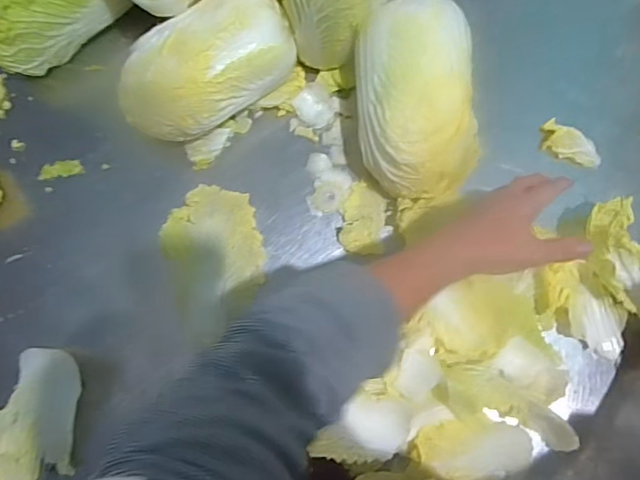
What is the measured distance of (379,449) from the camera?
1.541ft

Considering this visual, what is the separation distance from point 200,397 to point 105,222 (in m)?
0.392

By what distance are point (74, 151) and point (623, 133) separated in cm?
67.8

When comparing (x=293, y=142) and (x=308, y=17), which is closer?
(x=308, y=17)

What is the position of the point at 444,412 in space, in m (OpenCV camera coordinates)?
(0.131, 0.186, 0.488)

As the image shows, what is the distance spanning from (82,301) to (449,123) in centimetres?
45.6

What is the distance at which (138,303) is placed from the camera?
1.857 ft

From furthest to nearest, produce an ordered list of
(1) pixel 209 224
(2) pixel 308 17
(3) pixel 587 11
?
1. (3) pixel 587 11
2. (1) pixel 209 224
3. (2) pixel 308 17

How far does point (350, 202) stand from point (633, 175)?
34.3cm

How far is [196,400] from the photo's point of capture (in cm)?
24.1

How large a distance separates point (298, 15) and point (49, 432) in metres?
0.529

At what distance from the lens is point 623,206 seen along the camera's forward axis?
0.527 meters

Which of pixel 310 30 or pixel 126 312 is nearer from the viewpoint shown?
pixel 310 30

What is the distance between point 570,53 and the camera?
0.606 metres

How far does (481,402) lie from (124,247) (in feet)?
1.451

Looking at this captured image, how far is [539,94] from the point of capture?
60.9 centimetres

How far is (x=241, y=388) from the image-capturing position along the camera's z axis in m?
0.245

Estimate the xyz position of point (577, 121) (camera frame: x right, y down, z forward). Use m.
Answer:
(0.318, -0.144, 0.602)

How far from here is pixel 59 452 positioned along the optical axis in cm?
49.3

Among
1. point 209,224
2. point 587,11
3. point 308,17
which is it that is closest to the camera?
point 308,17

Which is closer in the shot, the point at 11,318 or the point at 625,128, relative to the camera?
the point at 11,318

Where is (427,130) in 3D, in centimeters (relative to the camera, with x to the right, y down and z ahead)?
(10.4, -10.5, 46.5)

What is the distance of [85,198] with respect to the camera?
1.852 ft
